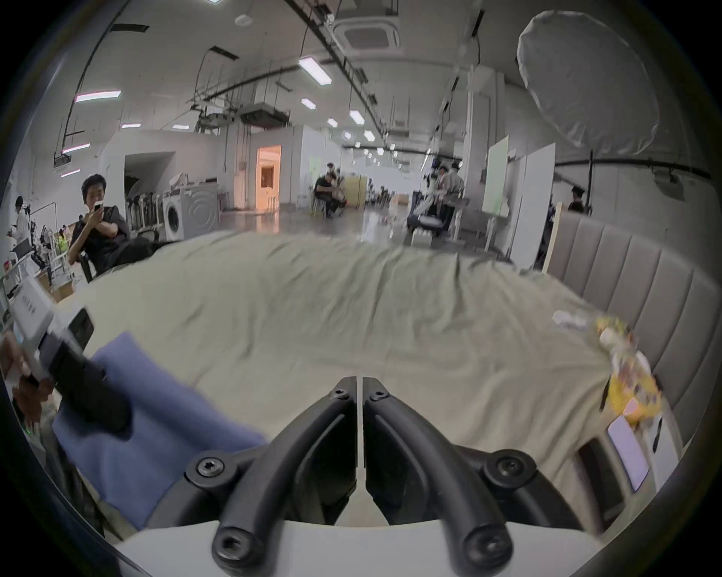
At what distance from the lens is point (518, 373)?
0.930ft

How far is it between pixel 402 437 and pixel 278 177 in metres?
7.963

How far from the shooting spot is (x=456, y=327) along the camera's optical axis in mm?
400

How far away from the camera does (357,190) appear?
6.616 metres

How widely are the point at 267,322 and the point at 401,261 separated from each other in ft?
1.693

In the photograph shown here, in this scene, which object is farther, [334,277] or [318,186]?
[318,186]

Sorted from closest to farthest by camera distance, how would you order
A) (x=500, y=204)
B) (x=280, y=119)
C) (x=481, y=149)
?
(x=500, y=204), (x=481, y=149), (x=280, y=119)

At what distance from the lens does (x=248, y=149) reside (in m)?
5.930

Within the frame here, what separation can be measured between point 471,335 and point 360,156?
7.710 meters

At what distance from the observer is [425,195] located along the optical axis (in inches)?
149.28

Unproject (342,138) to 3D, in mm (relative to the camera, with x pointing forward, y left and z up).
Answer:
(6423, 677, 5407)

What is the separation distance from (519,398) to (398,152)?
773.9cm

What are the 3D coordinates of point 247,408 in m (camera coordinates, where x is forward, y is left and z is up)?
(0.208, 0.137, -0.144)

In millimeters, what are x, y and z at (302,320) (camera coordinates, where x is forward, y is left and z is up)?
(380, 108, -58)

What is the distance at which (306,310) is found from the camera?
41.5 cm

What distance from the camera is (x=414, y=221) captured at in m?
3.845

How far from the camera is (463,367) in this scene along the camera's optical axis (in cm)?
30.3

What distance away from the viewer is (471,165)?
4.559m

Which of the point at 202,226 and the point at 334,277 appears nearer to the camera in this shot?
the point at 334,277

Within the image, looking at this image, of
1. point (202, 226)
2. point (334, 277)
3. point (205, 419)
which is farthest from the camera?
point (202, 226)

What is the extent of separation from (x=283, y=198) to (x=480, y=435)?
7.725 m

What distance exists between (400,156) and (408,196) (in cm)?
144.2

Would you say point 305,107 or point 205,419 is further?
point 305,107
